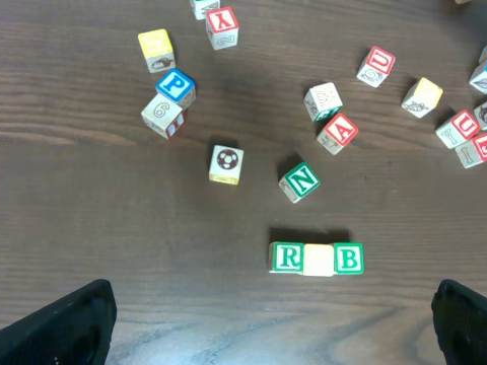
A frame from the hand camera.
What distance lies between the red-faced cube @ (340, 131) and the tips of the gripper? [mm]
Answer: 287
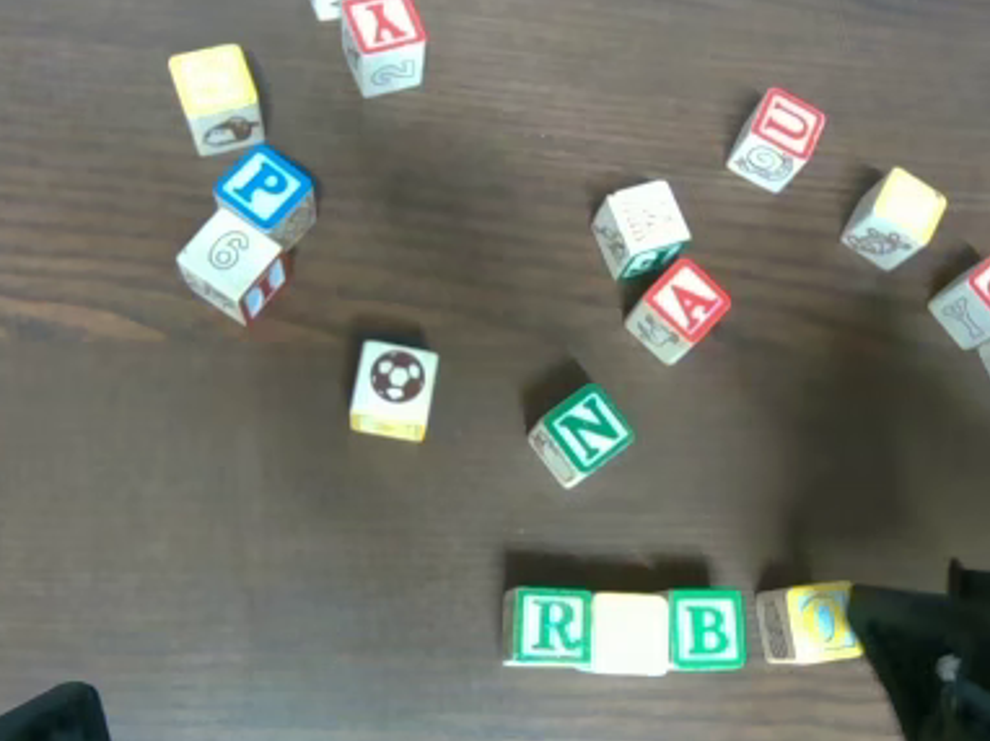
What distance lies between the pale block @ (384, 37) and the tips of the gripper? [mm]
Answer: 344
